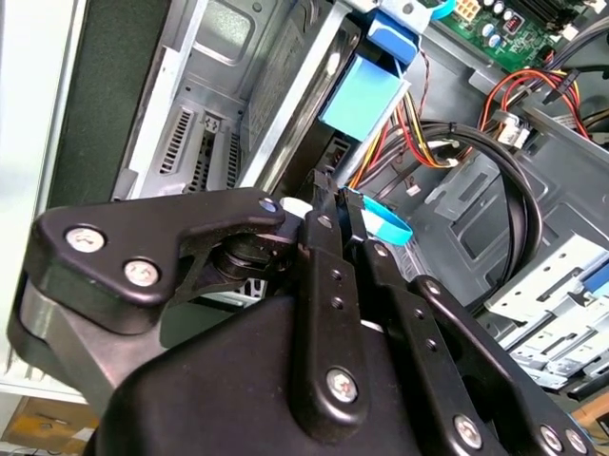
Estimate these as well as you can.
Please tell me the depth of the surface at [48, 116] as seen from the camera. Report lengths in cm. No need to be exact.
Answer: 28 cm
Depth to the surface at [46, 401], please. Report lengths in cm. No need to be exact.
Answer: 127 cm
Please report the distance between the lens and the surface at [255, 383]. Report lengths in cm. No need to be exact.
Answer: 6 cm
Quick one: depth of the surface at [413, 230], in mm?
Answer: 352 mm
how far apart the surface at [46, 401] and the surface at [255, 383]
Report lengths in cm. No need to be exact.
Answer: 159 cm
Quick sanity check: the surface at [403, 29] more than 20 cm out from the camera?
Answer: no
